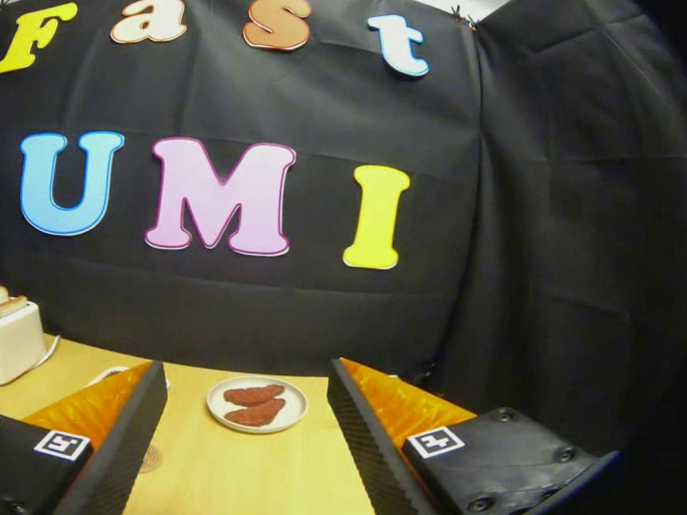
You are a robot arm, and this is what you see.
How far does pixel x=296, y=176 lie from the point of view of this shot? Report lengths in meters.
0.777 meters

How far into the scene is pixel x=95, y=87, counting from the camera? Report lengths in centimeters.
57.2 centimeters

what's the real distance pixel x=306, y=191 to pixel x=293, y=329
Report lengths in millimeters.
403 millimeters

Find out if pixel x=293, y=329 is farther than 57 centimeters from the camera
yes

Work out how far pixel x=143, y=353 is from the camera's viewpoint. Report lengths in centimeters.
71.7 centimeters

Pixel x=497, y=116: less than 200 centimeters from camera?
yes

